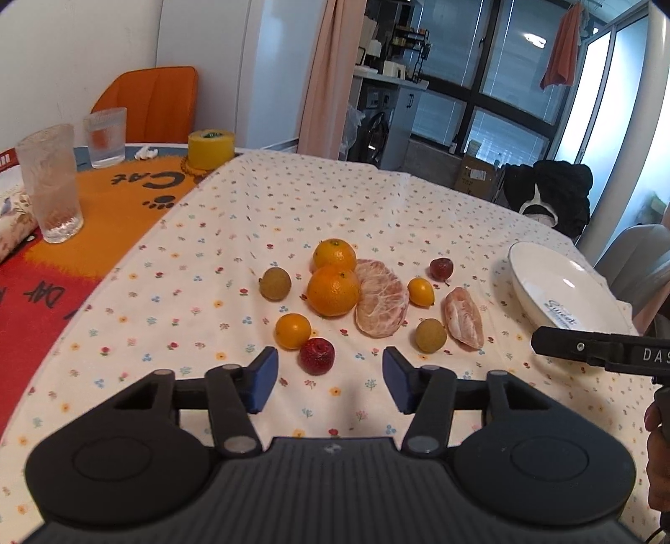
With the origin at the yellow tape roll and x increasing to the right in the image, is the small red fruit at column 317, row 352's x coordinate positive or negative?
Positive
Which side of the small orange fruit at column 333, row 289 needs a block so the yellow tape roll can't slide sideways into it, left or right, from the camera's view?
Left
If objects were handed over in order from the top of the image to the bottom, which of the small red fruit at column 317, row 352 or the yellow tape roll would be handed over last?
The small red fruit
If the camera moved only as far as the small orange fruit at column 333, row 289 is away, would it still fall short of the yellow tape roll?
Yes
Pulled directly away from the camera, would the yellow tape roll lead the way ahead of the small orange fruit at column 333, row 289?
Yes
If you crop this photo from the bottom edge upward, is the small orange fruit at column 333, row 289 the last of the two to be cut away, compared with the yellow tape roll?
No
